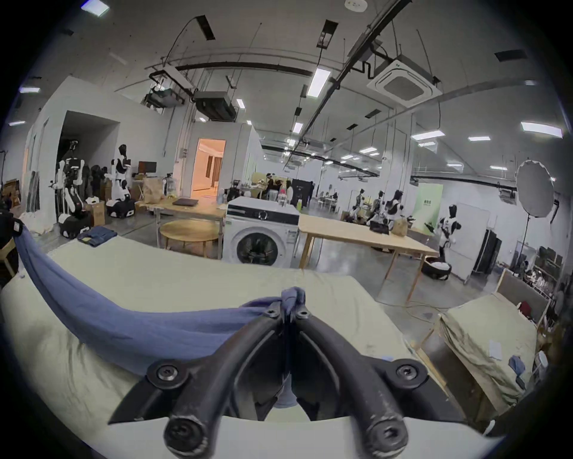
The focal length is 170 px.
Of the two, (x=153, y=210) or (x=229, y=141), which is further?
(x=229, y=141)

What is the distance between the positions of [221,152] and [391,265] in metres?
6.62

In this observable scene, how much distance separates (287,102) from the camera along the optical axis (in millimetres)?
6459

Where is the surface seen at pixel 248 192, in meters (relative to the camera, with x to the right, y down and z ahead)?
(-0.630, -0.608, 2.729)

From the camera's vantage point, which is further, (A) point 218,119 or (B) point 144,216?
(A) point 218,119

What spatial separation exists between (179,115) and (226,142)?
82.85 inches

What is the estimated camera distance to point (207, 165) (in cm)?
609.2

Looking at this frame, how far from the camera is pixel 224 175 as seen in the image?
5.76 m

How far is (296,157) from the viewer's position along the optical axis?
303.02 inches

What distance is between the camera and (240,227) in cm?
130.9

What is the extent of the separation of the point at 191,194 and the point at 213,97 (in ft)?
11.92

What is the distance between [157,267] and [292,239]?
991mm

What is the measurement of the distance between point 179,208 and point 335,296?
144.1cm

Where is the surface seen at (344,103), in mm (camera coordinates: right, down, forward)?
(2476, -5336, 5635)

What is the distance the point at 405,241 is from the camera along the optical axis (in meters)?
1.72

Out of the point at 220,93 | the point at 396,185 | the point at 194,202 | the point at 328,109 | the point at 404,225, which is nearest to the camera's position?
the point at 194,202

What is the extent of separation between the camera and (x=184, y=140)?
4902 mm

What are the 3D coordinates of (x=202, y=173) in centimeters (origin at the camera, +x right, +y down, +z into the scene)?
(-339.9, -227.9, 613.4)

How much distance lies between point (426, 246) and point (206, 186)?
716.8 cm

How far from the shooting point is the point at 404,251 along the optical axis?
144.7 centimetres

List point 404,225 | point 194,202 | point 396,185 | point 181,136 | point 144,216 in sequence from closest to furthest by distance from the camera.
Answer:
point 194,202
point 404,225
point 144,216
point 181,136
point 396,185

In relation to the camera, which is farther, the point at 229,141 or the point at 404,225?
the point at 229,141

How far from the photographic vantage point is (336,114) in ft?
22.56
